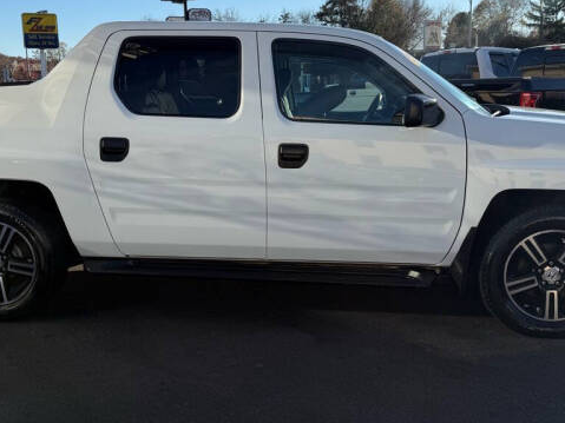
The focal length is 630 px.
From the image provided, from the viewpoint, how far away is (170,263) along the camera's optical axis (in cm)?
414

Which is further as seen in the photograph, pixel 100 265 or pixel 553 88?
pixel 553 88

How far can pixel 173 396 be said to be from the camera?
3318 mm

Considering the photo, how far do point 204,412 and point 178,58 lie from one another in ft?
7.22

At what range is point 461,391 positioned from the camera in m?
3.43

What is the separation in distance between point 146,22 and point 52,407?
7.94 feet

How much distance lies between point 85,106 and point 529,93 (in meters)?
6.40

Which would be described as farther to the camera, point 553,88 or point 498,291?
point 553,88

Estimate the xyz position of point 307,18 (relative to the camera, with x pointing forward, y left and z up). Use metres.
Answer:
(58.13, -2.28, 18.10)

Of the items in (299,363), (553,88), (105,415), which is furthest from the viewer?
(553,88)

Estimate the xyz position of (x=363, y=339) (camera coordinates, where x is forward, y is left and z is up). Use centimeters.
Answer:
(406, -52, -82)

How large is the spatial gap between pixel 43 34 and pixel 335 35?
15.6 m

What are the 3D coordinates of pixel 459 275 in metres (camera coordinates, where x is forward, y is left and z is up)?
(4.03, -1.11, -0.40)

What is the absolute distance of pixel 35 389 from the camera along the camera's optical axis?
11.1ft

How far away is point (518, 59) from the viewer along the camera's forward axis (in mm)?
11980

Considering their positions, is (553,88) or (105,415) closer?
(105,415)

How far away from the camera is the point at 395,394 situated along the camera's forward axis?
3.39 meters

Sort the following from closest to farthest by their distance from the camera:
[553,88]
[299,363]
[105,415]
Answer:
[105,415]
[299,363]
[553,88]

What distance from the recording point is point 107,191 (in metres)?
3.96

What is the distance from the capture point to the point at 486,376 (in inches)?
142

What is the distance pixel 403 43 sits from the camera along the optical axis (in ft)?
194

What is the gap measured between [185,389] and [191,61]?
2032 millimetres

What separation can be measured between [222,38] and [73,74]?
982 mm
